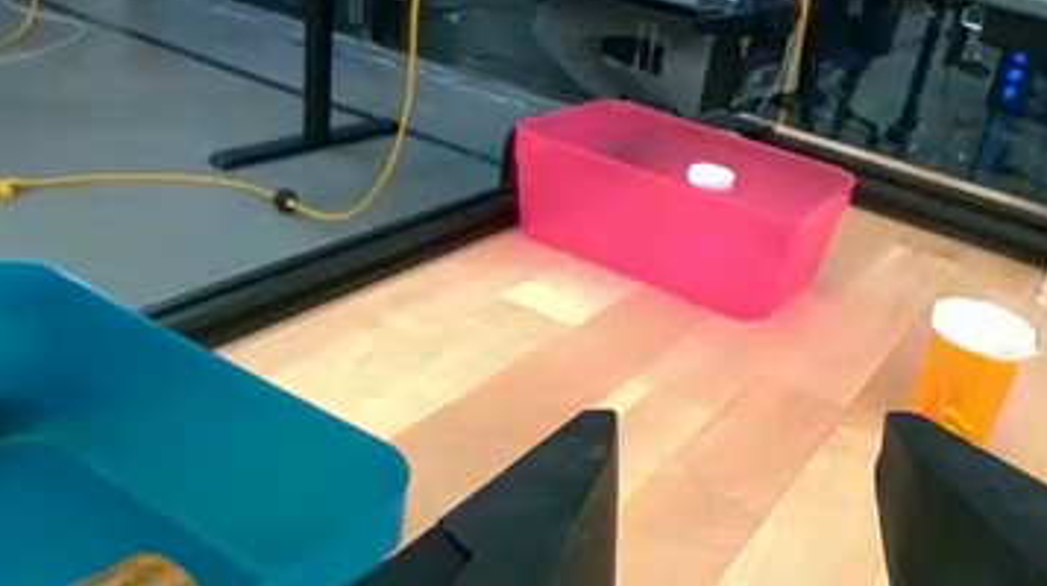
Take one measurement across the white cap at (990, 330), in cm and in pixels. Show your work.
Actual size ≈ 4.7 cm
Endpoints: (933, 311), (1036, 346)
Apparent size = √((1036 - 933)² + (346 - 311)²) = 109 px
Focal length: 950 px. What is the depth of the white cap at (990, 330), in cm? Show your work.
Depth = focal length × actual size / apparent size = 950 × 4.7 / 109 = 41.0 cm
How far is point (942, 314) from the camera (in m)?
0.434
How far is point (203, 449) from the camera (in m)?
0.301
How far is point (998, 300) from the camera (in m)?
0.648
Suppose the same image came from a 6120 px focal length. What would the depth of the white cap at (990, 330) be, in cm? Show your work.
Depth = focal length × actual size / apparent size = 6120 × 4.7 / 109 = 263.9 cm
